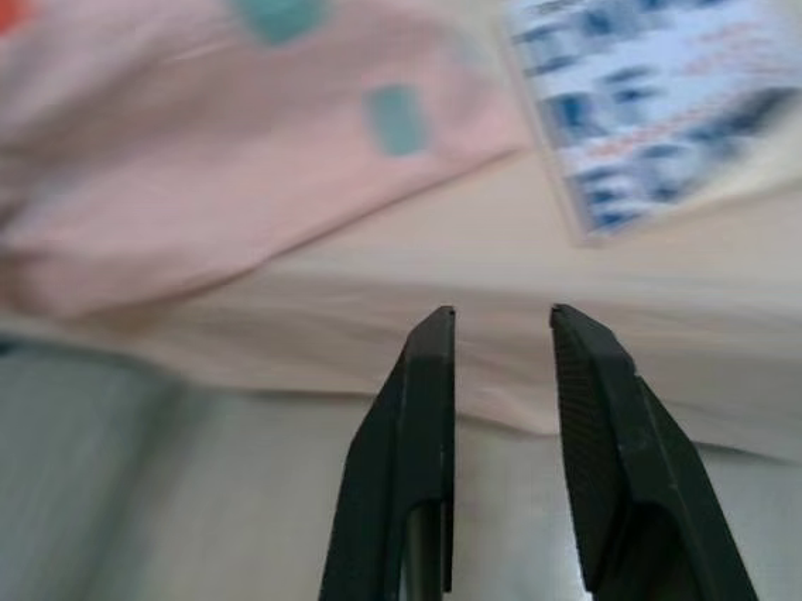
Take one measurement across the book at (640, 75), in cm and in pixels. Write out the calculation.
Physical size ≈ 15.3 cm
Edges: (546, 130), (766, 3)
Size in pixels = √((766 − 546)² + (130 − 3)²) = 254 px
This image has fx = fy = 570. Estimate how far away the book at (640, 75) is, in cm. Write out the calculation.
Distance from the camera = focal length × physical size / size in pixels = 570 × 15.3 / 254 = 34.3 cm
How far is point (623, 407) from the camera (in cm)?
7.8
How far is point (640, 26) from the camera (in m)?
0.37
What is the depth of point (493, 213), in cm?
36.0
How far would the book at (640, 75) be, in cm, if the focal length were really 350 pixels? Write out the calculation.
Distance from the camera = focal length × physical size / size in pixels = 350 × 15.3 / 254 = 21.1 cm
